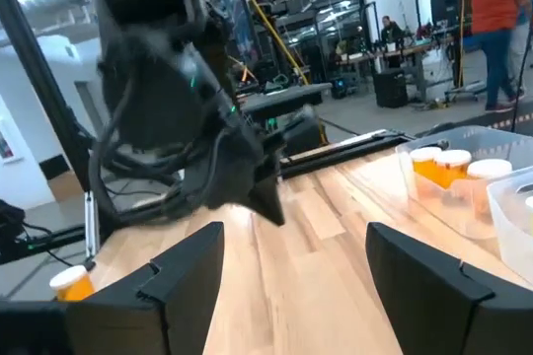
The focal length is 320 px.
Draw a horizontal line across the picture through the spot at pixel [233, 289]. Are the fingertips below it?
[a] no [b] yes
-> a
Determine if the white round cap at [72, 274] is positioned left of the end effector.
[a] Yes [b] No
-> a
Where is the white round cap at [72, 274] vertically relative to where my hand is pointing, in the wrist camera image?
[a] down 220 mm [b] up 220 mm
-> a
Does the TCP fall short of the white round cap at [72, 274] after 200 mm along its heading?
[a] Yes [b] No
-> a
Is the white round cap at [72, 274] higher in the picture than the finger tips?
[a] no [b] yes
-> a
